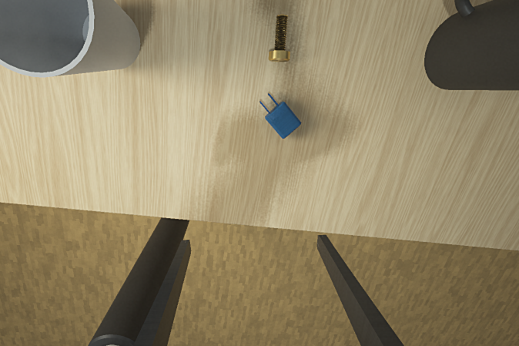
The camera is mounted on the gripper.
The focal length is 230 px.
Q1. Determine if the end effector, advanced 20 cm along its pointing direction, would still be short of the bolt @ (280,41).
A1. no

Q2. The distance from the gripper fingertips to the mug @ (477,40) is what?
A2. approx. 26.3 cm

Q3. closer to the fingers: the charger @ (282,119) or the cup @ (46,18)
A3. the charger

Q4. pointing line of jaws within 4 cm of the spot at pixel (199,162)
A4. no

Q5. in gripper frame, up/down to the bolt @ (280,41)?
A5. up: 15.3 cm

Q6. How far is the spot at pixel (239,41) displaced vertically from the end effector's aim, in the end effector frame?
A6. up: 15.6 cm

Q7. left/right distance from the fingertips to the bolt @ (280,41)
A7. right: 3.3 cm

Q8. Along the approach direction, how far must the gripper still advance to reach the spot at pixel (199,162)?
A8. approx. 13.6 cm

